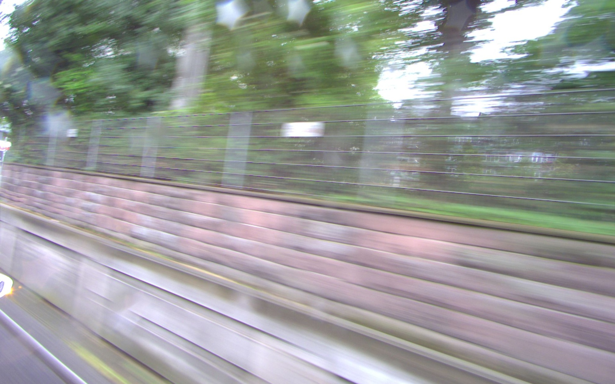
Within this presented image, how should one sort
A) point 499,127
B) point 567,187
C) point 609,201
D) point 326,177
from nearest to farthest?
point 609,201, point 567,187, point 499,127, point 326,177

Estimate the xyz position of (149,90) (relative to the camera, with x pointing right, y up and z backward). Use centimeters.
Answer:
(-387, 256, -765)

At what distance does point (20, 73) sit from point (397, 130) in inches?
433

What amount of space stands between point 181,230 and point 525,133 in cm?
539

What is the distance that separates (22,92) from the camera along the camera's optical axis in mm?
9068

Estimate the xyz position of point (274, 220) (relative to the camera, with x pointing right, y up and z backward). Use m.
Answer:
(-0.51, -0.29, -4.67)

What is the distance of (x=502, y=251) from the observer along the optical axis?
310 cm

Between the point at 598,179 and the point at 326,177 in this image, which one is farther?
the point at 326,177

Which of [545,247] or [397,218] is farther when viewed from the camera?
[397,218]

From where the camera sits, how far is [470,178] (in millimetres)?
3799

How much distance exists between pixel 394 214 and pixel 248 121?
3028mm

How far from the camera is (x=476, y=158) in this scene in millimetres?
4093

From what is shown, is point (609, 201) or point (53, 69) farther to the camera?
point (53, 69)

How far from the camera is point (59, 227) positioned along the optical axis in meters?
7.39

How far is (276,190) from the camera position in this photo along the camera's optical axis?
16.2ft

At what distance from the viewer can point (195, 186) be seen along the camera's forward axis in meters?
5.63

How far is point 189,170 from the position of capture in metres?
5.98

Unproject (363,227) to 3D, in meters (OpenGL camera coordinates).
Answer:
(0.67, -0.32, -3.88)

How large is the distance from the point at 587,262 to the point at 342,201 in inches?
95.7

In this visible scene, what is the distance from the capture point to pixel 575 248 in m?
2.78

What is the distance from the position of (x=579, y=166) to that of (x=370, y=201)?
2.05m

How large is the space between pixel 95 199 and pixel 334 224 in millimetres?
6464

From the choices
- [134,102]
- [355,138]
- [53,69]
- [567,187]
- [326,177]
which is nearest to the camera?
[567,187]
